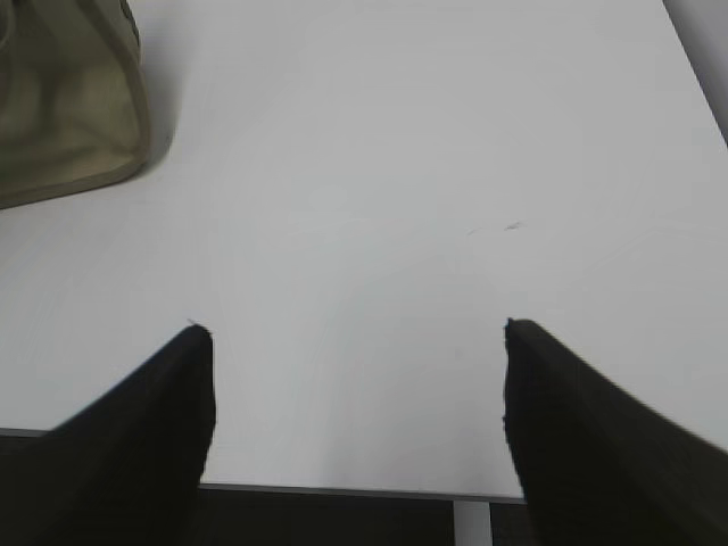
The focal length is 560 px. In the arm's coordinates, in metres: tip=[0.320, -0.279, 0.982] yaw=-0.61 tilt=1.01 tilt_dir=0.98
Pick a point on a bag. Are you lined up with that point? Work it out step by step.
Bag: at (68, 96)
Spot straight below the gripper: (368, 526)
Error right in the image ≈ -0.218 m
Error up in the image ≈ 0.291 m
Image right, in the arm's axes = (cos(yaw), sin(yaw)) = (cos(-0.61), sin(-0.61)) = (0.820, -0.573)
Image up, in the arm's axes = (-sin(yaw), cos(yaw)) = (0.573, 0.820)
Move = error right × image right + error up × image up = -0.218 × (0.820, -0.573) + 0.291 × (0.573, 0.820) = (-0.012, 0.364) m
Target = tip + move = (0.320, -0.279) + (-0.012, 0.364) = (0.308, 0.085) m
Length of the move = √((-0.012)² + 0.364²) = 0.364 m
Lined up (within 0.02 m)? 0.364 ≥ 0.02, so no
